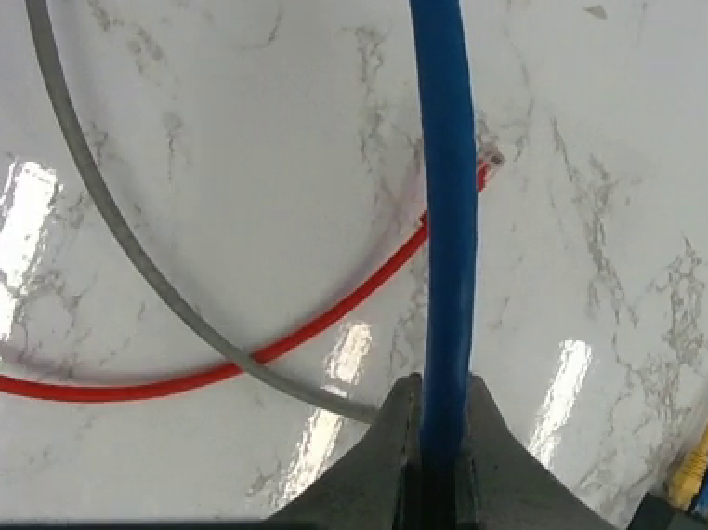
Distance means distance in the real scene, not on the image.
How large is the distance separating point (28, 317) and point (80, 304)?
18 millimetres

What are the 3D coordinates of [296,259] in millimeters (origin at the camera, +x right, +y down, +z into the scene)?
(-23, -2, 311)

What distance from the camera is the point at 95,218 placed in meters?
0.288

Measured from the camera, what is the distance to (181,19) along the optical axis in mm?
284

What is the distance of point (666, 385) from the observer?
15.03 inches

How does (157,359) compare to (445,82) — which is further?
(157,359)

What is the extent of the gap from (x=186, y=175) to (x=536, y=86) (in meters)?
0.158

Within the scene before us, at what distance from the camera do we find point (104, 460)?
0.304 meters

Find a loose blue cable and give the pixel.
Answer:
(443, 129)

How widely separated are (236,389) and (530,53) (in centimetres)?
19.7

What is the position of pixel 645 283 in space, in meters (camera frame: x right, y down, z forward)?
(0.152, 0.009, 0.365)

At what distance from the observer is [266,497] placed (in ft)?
1.070

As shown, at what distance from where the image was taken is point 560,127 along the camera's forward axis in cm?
33.6

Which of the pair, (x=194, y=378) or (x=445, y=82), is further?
(x=194, y=378)

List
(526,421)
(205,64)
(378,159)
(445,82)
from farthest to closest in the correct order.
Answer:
(526,421) > (378,159) > (205,64) > (445,82)

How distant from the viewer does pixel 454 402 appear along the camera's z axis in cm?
10.2

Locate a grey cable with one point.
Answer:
(86, 166)

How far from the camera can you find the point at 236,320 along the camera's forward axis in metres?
0.309

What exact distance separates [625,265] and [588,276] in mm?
23
